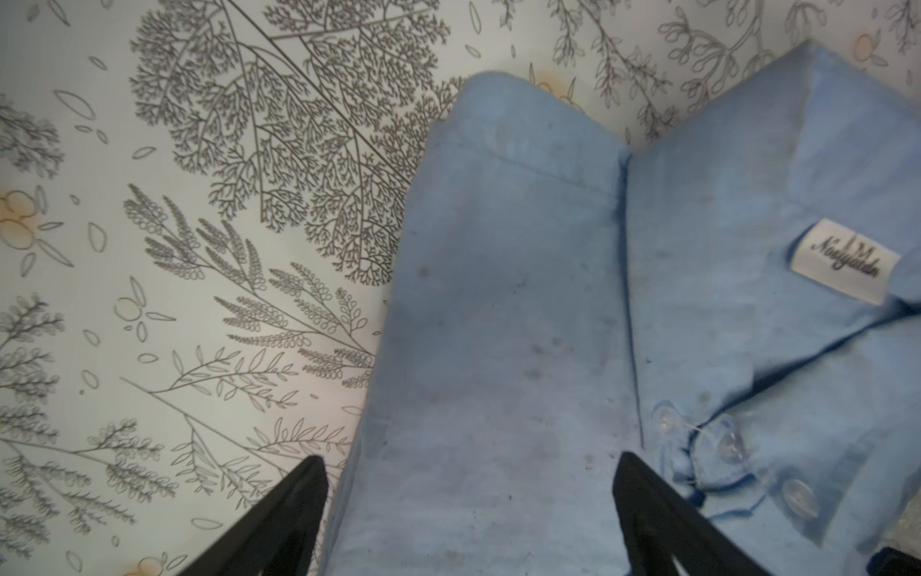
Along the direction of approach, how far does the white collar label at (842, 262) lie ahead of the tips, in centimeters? 4
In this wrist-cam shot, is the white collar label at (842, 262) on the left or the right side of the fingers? right
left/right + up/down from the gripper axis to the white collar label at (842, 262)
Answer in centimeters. 13 right; 4 up
